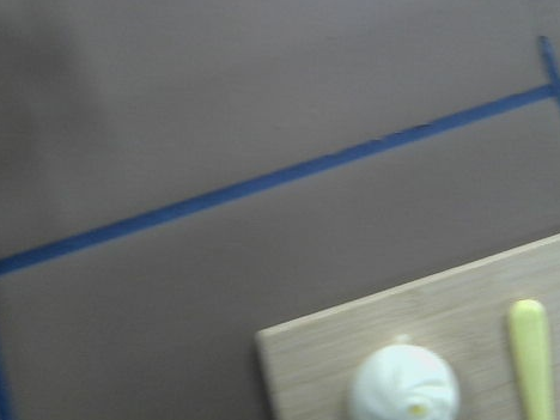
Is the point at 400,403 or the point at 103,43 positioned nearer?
the point at 400,403

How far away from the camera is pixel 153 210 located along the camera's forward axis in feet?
1.172

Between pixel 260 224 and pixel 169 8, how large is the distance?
0.158 metres

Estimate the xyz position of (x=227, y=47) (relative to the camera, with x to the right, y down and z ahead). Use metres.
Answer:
(-0.035, -0.110, 0.372)

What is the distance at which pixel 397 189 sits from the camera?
37.1 cm

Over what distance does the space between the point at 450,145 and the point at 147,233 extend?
0.688 ft

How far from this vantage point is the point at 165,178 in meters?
0.360

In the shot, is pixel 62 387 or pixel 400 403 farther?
pixel 62 387

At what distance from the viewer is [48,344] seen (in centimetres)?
34.3

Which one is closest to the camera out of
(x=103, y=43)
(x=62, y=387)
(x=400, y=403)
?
(x=400, y=403)

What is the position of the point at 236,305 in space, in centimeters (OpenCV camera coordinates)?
(-2.8, 6.0, 35.5)

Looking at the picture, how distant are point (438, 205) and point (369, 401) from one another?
0.136 m

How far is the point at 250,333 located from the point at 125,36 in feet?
0.694

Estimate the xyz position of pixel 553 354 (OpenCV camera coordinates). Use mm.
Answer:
(170, 90, 351)

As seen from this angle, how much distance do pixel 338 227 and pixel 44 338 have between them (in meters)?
0.194

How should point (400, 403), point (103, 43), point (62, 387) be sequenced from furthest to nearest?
point (103, 43) → point (62, 387) → point (400, 403)

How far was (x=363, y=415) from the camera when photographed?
1.035ft

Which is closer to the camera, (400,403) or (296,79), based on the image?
(400,403)

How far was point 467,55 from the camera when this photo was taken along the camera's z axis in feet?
1.261

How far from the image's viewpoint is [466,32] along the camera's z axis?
1.268 ft

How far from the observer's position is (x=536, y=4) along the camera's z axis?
1.289 ft

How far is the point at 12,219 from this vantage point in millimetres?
349

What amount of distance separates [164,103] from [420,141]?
17.4 cm
